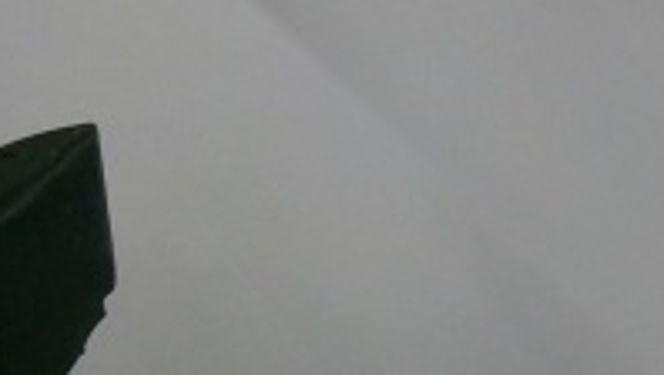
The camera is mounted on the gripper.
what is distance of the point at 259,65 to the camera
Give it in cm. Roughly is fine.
Roughly 27 cm.
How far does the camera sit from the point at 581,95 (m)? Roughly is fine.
About 0.27 m from the camera.
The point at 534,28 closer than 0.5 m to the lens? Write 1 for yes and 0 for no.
1
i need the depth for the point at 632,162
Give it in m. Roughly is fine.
Somewhere near 0.25 m.
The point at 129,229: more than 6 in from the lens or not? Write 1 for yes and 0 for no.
1
